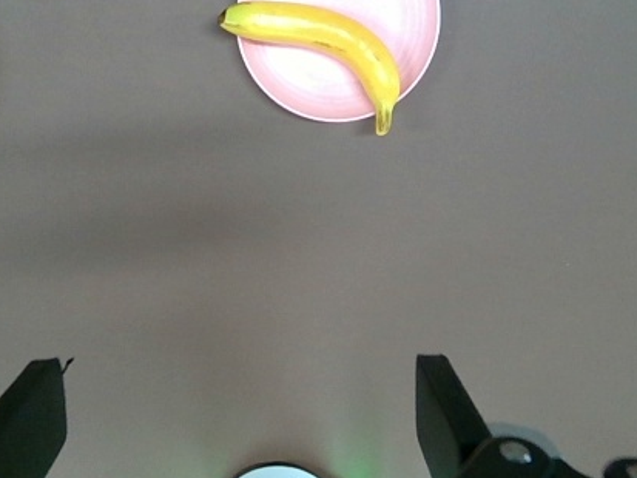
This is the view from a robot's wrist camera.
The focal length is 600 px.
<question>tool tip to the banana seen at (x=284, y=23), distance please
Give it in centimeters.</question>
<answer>42.7</answer>
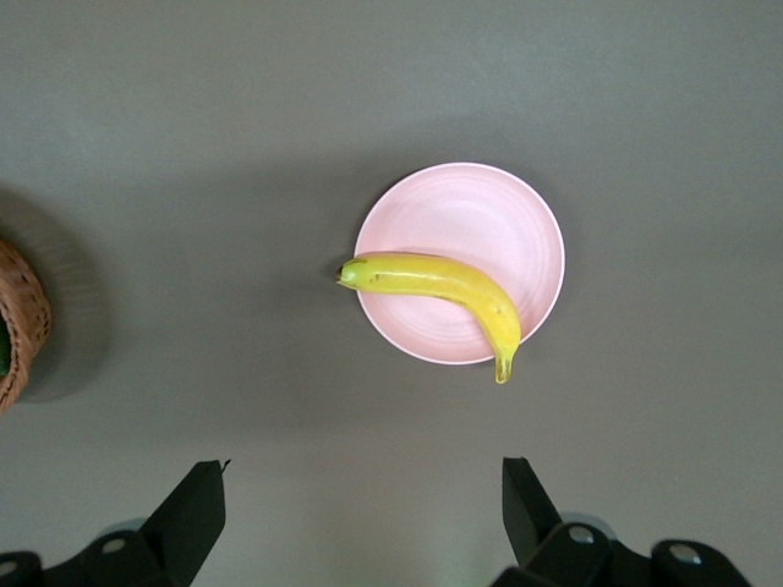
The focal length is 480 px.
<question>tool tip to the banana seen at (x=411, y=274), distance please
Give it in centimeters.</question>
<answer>27.6</answer>
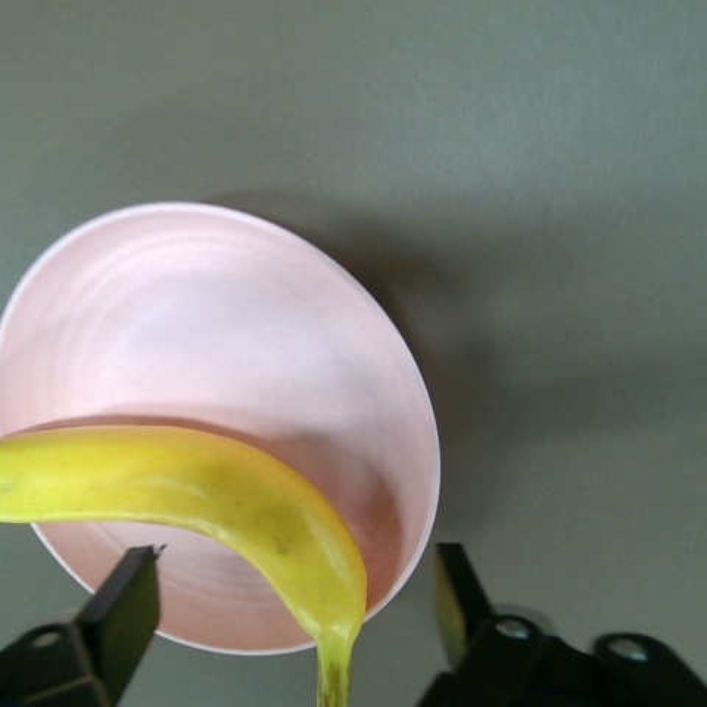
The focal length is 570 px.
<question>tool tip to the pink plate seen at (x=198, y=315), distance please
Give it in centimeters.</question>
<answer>11.8</answer>
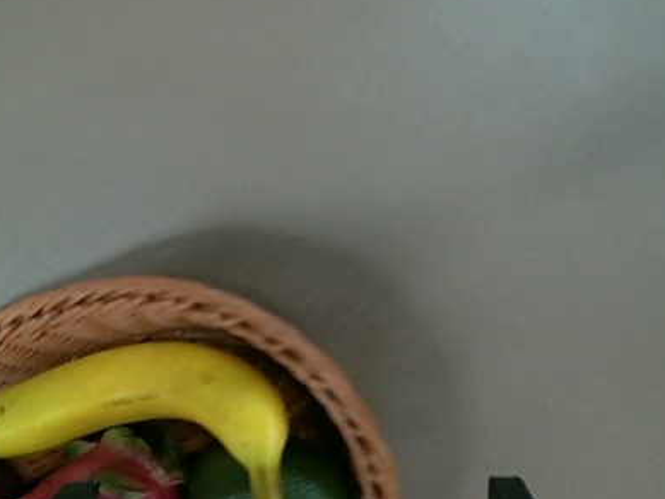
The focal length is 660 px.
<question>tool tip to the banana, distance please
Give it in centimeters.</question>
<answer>18.4</answer>
